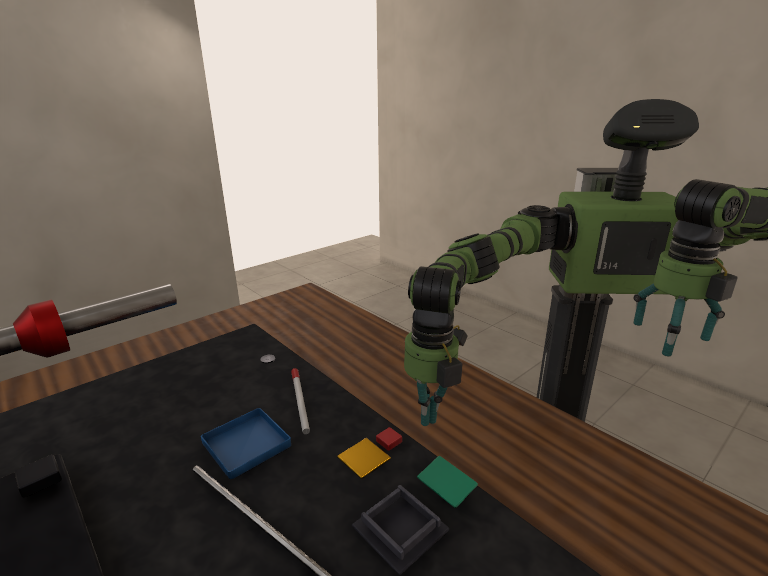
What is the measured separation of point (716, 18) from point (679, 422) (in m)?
1.810

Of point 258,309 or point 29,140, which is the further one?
point 29,140

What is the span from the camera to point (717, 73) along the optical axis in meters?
2.037

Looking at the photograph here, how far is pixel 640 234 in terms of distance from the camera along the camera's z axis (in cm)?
107.5

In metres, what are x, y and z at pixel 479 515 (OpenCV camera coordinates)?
(0.170, 0.405, 0.815)

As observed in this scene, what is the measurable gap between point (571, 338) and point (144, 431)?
1.181 meters

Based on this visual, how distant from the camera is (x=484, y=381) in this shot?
1213 millimetres

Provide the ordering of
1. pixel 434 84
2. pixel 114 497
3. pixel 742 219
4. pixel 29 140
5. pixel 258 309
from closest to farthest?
pixel 742 219 → pixel 114 497 → pixel 258 309 → pixel 29 140 → pixel 434 84

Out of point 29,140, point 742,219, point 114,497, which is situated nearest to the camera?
point 742,219

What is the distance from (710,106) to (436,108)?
5.473ft

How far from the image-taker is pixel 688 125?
975 mm

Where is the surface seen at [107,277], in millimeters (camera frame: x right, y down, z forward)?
(-1418, -54, 2349)

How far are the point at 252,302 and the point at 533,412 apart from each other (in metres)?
1.045

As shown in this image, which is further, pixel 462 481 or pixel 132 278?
pixel 132 278

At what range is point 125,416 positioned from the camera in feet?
3.508

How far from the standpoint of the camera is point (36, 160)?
201.8 centimetres

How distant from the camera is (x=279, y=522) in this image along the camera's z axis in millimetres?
805

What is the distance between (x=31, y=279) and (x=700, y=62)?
3226mm

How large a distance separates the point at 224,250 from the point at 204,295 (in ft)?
0.963

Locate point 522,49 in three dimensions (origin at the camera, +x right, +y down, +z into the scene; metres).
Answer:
(0.806, -1.388, 2.665)

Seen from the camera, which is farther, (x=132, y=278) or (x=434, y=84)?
(x=434, y=84)

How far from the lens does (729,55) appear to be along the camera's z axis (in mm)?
1990

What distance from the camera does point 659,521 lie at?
0.821m
